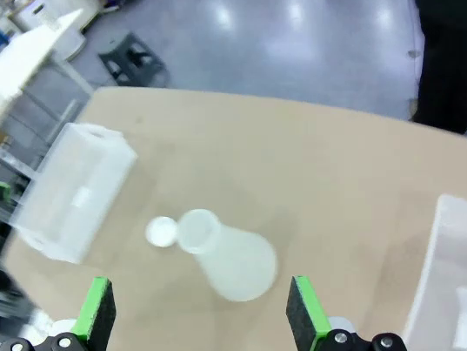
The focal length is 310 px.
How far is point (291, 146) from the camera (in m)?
0.511
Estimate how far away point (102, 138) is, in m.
0.690
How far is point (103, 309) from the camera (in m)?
0.124
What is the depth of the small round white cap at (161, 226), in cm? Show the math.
Actual size ≈ 5.5 cm
Edges: (161, 216), (161, 246)
Apparent size = 246 - 216 = 30 px
Distance = focal length * actual size / apparent size = 310 * 5.5 / 30 = 56.8 cm
